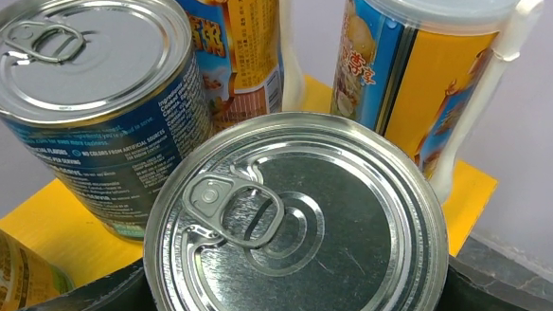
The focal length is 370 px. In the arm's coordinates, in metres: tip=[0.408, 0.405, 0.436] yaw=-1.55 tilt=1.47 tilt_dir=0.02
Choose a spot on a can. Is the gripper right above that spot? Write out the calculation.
Can: pixel (101, 97)
Where the gripper would land: (298, 246)
Gap right in the image ≈ -0.075 m
Gap up in the image ≈ 0.042 m
Image right, in the arm's axes = (cos(yaw), sin(yaw)) = (cos(-1.55), sin(-1.55)) = (0.021, -1.000)
Image up, in the arm's axes = (-sin(yaw), cos(yaw)) = (1.000, 0.021)
Move = gap right × image right + gap up × image up = -0.075 × (0.021, -1.000) + 0.042 × (1.000, 0.021) = (0.040, 0.076) m
Goal = tip + move = (0.408, 0.405) + (0.040, 0.076) = (0.448, 0.481) m
Length of the move = √(0.040² + 0.076²) = 0.086 m
Lined up (within 0.02 m)? 0.086 ≥ 0.02, so no
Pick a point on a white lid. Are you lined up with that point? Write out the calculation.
White lid: pixel (451, 0)
Where the gripper would land: (298, 246)
Gap right in the image ≈ 0.046 m
Gap up in the image ≈ 0.049 m
Image right, in the arm's axes = (cos(yaw), sin(yaw)) = (cos(-1.55), sin(-1.55)) = (0.021, -1.000)
Image up, in the arm's axes = (-sin(yaw), cos(yaw)) = (1.000, 0.021)
Move = gap right × image right + gap up × image up = 0.046 × (0.021, -1.000) + 0.049 × (1.000, 0.021) = (0.050, -0.045) m
Goal = tip + move = (0.408, 0.405) + (0.050, -0.045) = (0.458, 0.360) m
Length of the move = √(0.050² + (-0.045)²) = 0.067 m
Lined up (within 0.02 m)? 0.067 ≥ 0.02, so no
